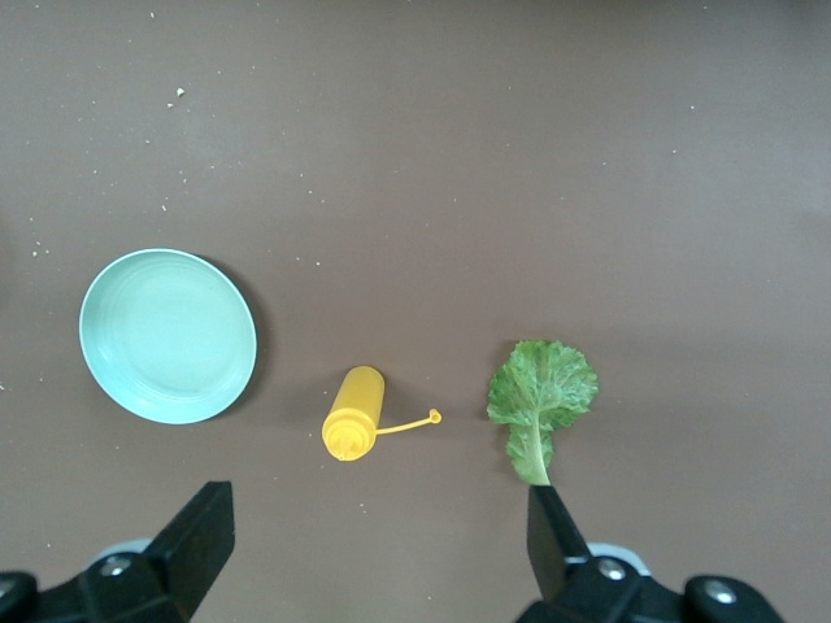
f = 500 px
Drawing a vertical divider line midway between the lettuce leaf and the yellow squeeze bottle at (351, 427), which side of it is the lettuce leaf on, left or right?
right

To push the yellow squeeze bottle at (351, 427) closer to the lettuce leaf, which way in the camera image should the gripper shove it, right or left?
right

